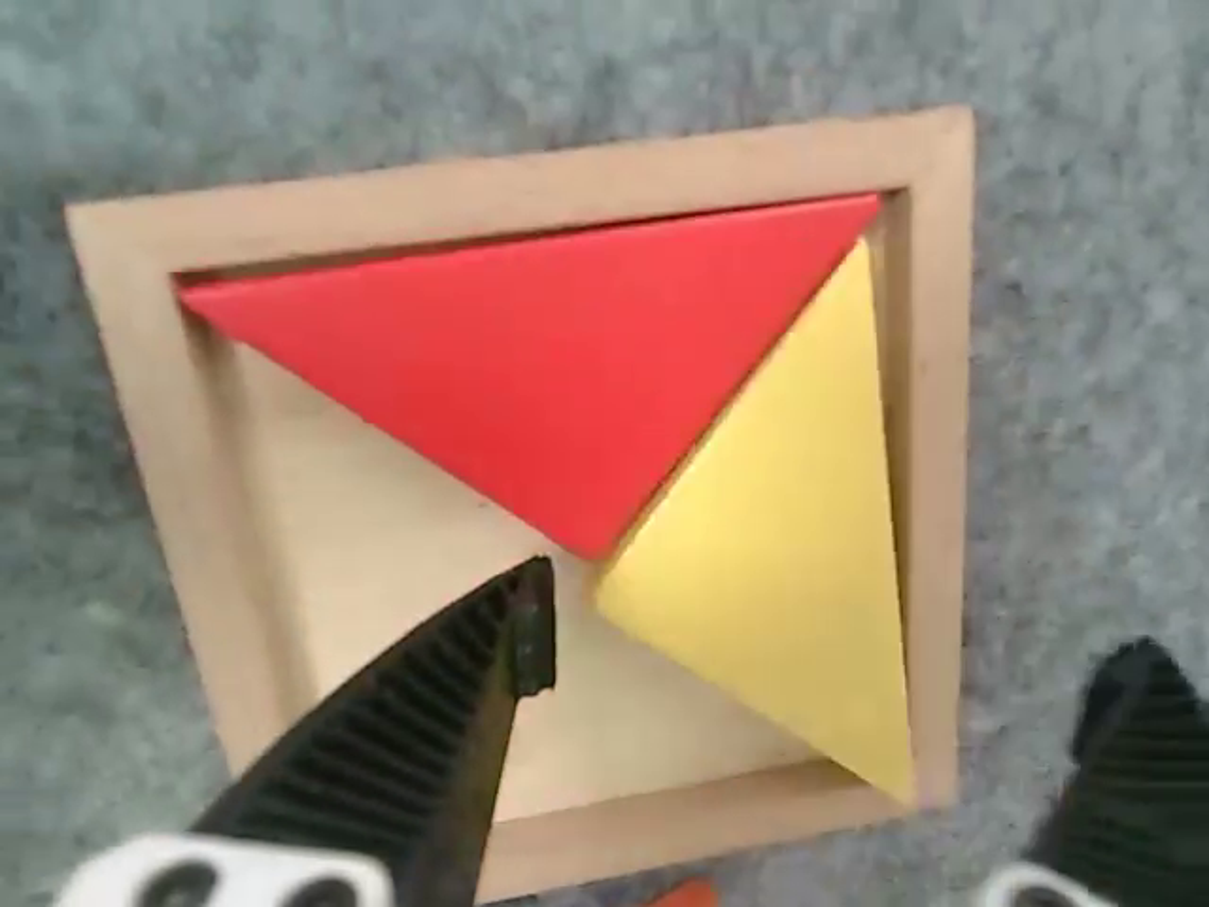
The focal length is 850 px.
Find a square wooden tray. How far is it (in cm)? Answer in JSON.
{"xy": [180, 492], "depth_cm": 11.8}
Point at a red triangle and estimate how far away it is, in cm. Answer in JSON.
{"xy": [550, 367], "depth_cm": 12.0}
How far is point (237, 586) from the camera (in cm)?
12.3
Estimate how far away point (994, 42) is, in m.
0.13
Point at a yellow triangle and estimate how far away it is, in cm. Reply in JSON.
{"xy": [775, 565], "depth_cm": 13.6}
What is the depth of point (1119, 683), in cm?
9.4
